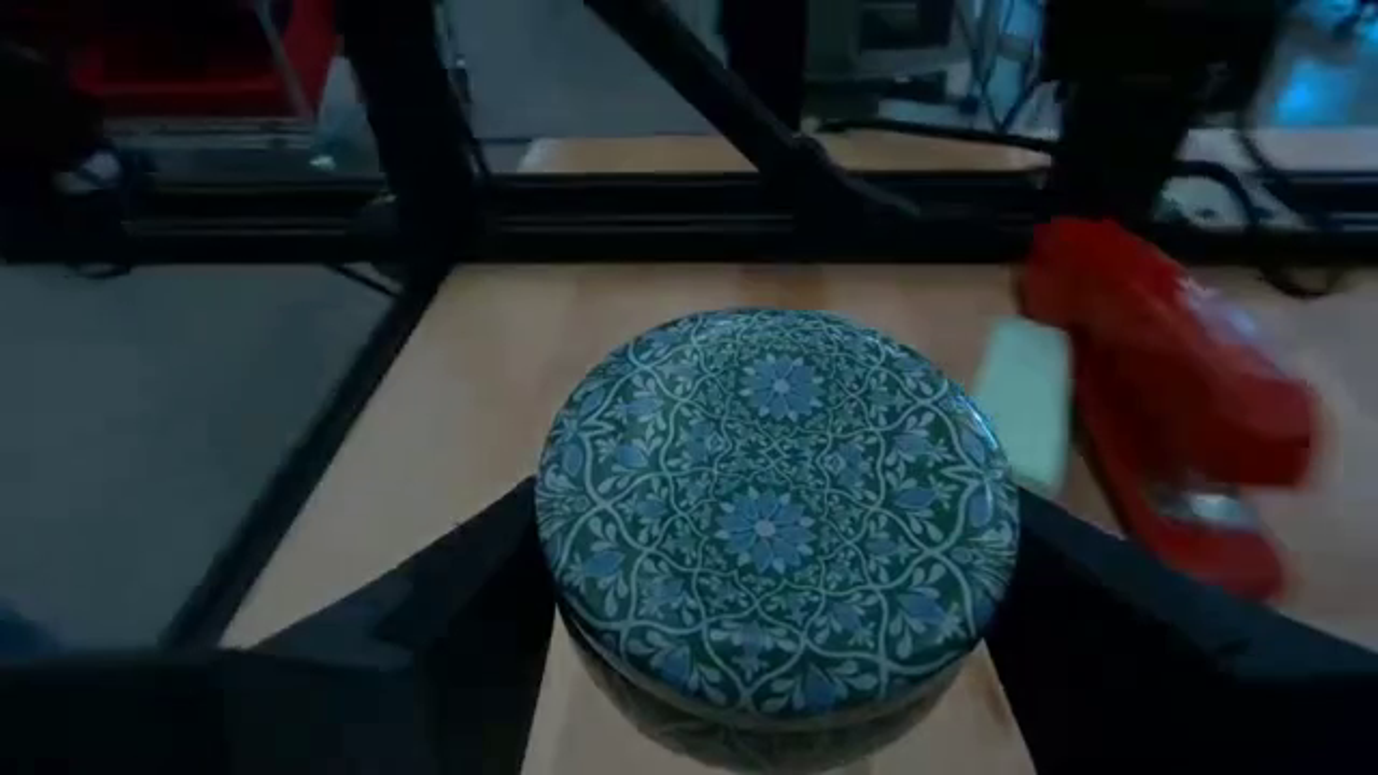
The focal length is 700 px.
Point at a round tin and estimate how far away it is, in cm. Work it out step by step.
Location: (774, 506)
Edges: (576, 640), (986, 420)
Apparent size = √((986 − 576)² + (640 − 420)²) = 465 px
Real size ≈ 5.7 cm
Depth = focal length × real size ÷ apparent size = 700 × 5.7 ÷ 465 = 8.6 cm
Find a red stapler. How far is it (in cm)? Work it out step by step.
Location: (1161, 410)
Edges: (1094, 477), (1237, 325)
Apparent size = √((1237 − 1094)² + (477 − 325)²) = 209 px
Real size ≈ 6.7 cm
Depth = focal length × real size ÷ apparent size = 700 × 6.7 ÷ 209 = 22.4 cm
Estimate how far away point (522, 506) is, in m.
0.09
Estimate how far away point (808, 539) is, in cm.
7.9
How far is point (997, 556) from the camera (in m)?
0.08
